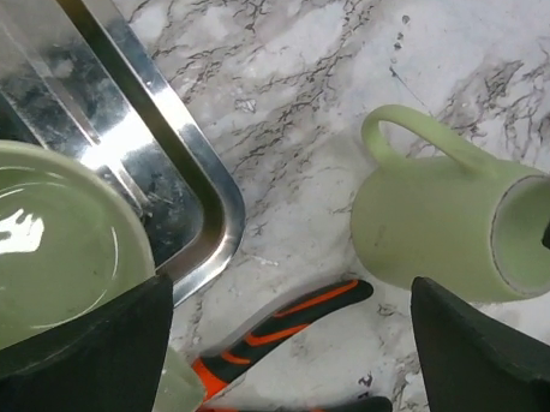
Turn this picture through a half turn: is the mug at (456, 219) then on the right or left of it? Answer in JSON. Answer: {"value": "left"}
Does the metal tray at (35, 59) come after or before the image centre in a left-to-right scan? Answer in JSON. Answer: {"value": "before"}
